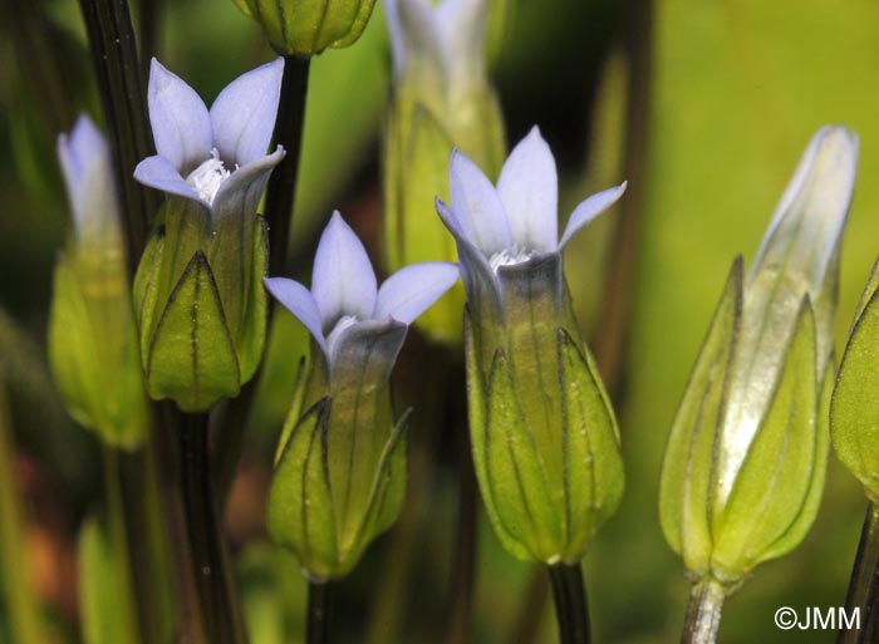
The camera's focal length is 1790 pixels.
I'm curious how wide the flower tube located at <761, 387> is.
Roughly 4 mm.
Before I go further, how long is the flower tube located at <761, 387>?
Maybe 14 mm.
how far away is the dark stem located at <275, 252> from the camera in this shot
About 52 mm.
